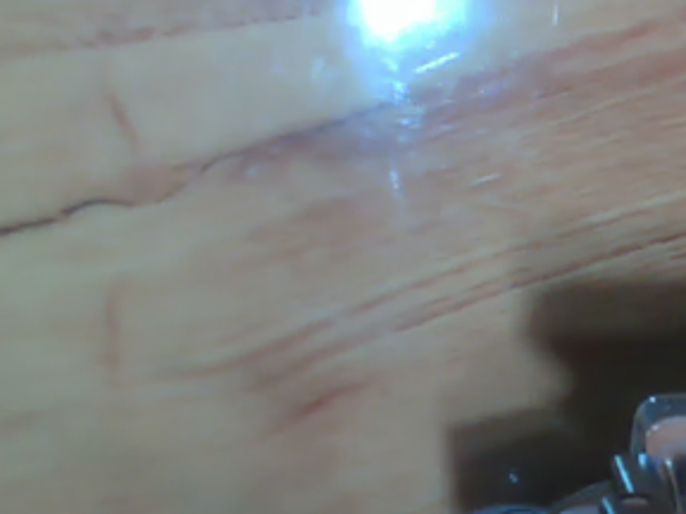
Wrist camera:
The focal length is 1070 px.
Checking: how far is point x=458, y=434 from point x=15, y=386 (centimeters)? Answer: 15.6
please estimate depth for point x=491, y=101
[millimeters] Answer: 373
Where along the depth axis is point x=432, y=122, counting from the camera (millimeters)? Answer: 376
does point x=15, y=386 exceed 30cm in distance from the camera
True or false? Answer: True.
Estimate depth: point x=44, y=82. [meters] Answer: 0.389
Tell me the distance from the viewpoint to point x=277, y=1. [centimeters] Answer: 37.7
